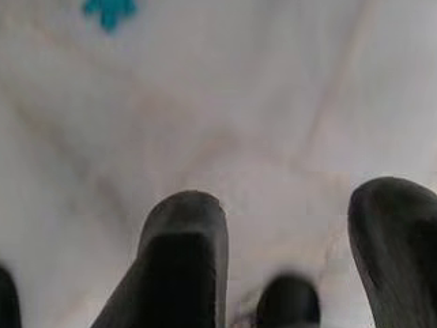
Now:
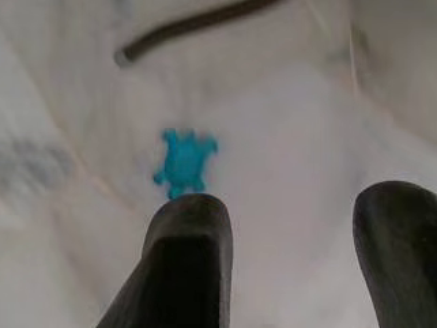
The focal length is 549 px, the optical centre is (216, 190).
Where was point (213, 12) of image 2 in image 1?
out of view
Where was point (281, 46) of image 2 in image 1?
out of view
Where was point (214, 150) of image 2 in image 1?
out of view
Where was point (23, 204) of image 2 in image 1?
out of view
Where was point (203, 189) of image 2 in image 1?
[135, 13]
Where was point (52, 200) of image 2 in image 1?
out of view
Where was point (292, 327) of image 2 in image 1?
[248, 127]
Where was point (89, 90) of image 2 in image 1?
out of view
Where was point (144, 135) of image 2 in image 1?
out of view
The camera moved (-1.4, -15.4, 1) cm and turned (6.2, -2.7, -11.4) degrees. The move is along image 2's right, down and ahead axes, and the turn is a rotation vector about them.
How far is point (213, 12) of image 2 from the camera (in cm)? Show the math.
Same point in image 1: out of view, so can't triangulate
Estimated depth ~ 59.3 cm
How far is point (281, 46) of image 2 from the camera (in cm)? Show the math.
Same point in image 1: out of view, so can't triangulate
Estimated depth ~ 70.9 cm
